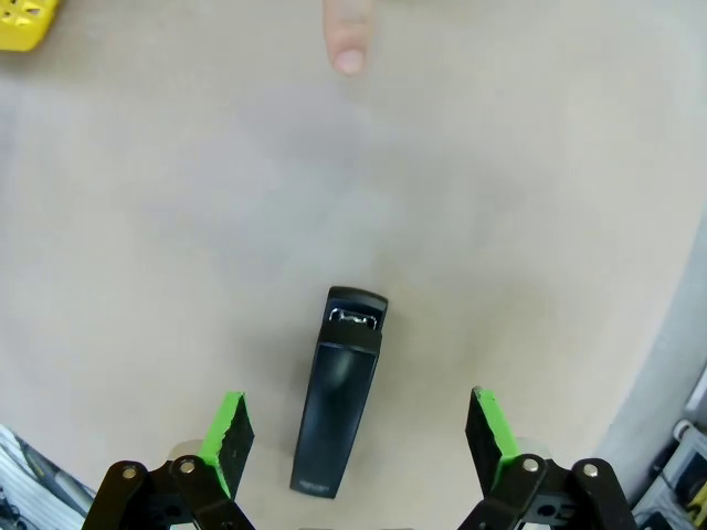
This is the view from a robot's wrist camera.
the stapler @ (x=340, y=393), width -> 2.6 cm.
